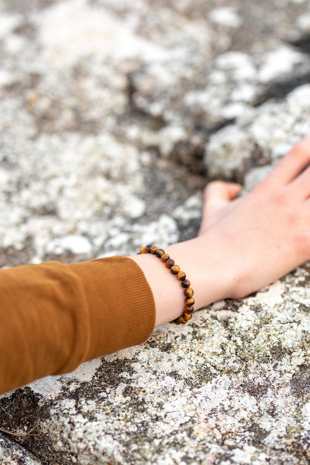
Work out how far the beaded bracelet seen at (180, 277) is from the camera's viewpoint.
18.0 inches
